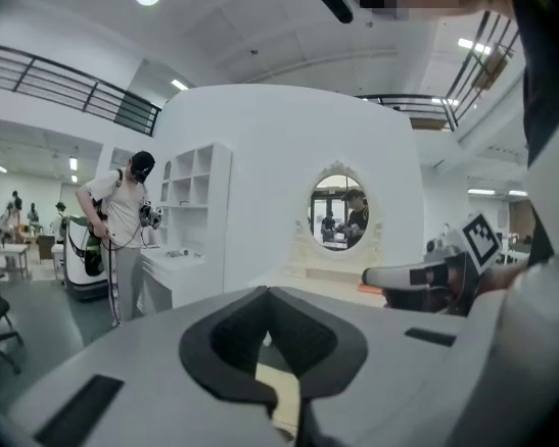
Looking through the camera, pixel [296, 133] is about 124.6 centimetres away.
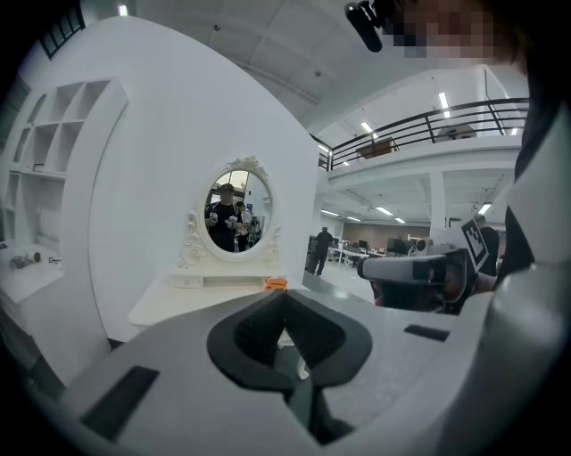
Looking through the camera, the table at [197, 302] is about 52.3 centimetres away.
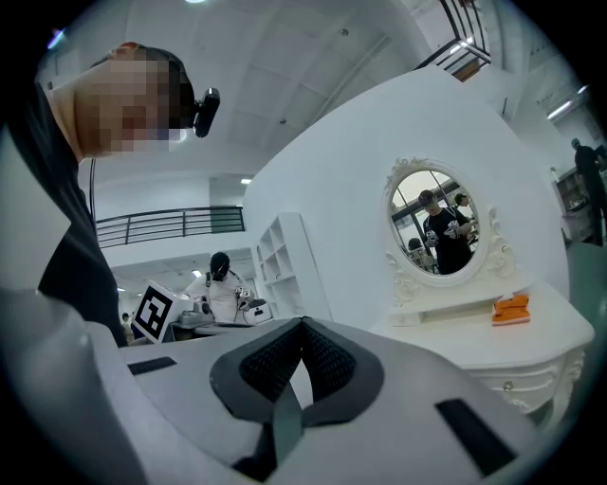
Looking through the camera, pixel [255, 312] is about 233.5 centimetres away.
